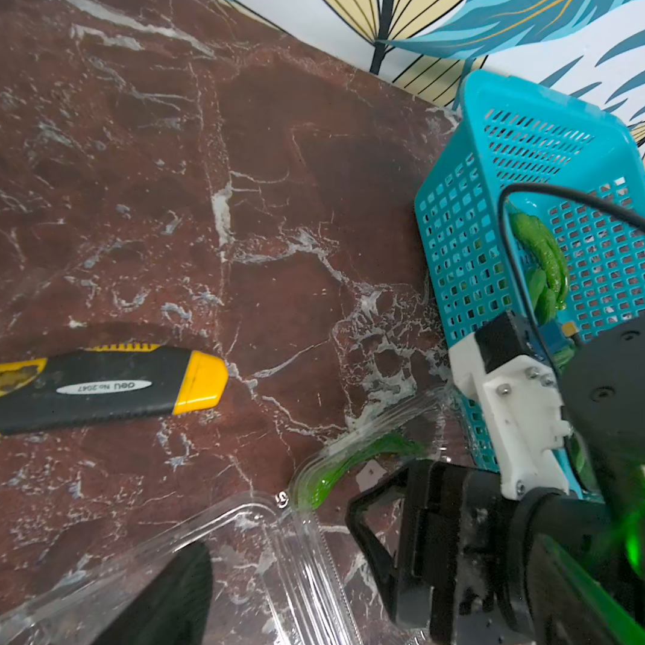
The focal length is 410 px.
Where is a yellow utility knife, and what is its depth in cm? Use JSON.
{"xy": [122, 380], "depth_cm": 19.8}
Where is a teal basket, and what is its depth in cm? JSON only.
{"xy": [528, 137], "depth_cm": 35.9}
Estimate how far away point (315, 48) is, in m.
0.34
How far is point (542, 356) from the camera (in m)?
0.23
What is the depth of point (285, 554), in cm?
24.3
